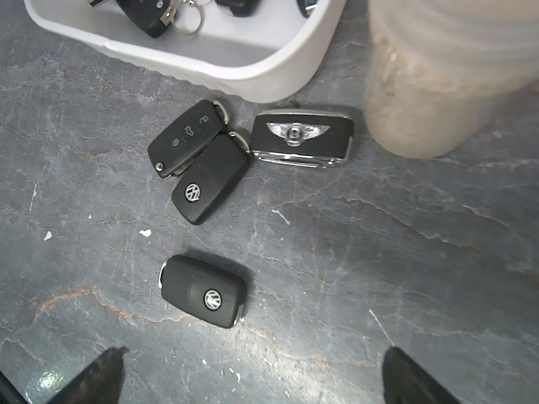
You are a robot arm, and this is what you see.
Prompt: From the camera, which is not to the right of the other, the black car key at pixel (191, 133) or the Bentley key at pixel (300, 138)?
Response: the black car key

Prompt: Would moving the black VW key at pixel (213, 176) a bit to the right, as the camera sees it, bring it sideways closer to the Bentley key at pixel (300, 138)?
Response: yes

